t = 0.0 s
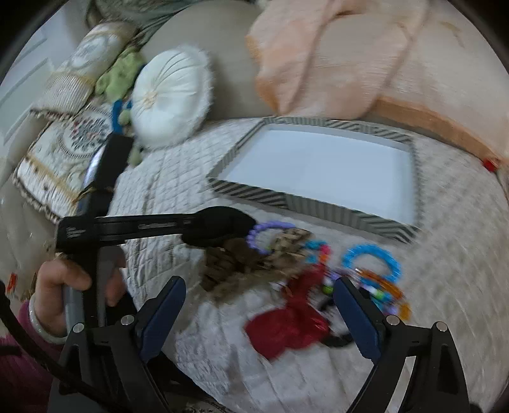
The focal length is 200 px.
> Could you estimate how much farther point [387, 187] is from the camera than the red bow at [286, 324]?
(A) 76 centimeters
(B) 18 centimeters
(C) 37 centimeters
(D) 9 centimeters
D
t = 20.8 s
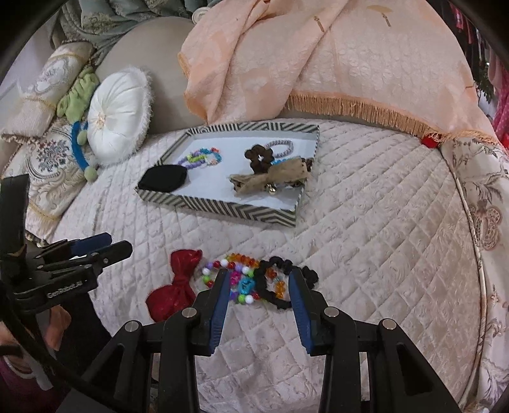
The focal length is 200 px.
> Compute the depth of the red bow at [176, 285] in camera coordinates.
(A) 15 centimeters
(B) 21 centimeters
B
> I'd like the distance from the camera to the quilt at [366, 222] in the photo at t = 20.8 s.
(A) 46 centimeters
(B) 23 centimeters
B
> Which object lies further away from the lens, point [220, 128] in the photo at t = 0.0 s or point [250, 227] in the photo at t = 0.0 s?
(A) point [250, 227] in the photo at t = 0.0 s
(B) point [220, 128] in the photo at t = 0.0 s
B
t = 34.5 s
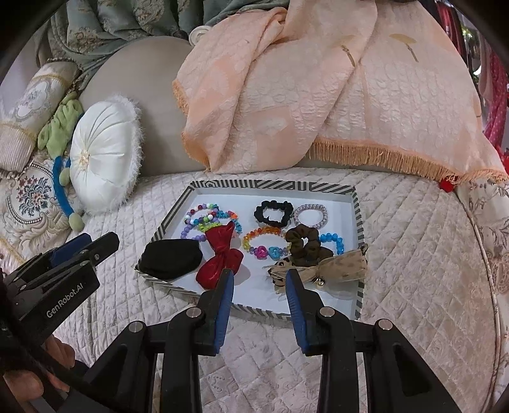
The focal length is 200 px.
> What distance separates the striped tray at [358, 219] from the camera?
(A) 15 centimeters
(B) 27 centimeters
B
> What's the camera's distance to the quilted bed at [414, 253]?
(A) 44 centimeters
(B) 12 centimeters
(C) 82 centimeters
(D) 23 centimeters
D
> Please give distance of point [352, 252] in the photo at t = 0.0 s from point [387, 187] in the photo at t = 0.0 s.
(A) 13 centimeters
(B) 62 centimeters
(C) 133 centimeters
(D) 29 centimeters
A
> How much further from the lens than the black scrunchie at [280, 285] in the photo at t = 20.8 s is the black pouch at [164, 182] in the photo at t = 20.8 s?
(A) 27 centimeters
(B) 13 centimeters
B
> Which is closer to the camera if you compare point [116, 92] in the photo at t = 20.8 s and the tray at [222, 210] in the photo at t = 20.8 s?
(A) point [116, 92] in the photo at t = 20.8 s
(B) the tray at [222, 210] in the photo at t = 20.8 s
B
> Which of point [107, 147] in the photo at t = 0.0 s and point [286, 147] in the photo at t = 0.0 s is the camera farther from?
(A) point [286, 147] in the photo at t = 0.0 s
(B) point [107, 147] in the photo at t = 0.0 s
A
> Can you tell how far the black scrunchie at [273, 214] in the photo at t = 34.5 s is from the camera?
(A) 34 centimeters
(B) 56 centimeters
A
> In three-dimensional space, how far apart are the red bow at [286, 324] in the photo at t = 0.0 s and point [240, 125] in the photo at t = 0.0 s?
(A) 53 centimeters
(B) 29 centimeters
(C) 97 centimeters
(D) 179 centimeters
A
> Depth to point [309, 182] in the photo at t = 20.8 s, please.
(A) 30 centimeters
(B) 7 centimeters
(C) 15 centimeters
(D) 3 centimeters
A
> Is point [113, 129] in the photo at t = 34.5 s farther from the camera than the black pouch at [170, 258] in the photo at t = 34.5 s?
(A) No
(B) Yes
B
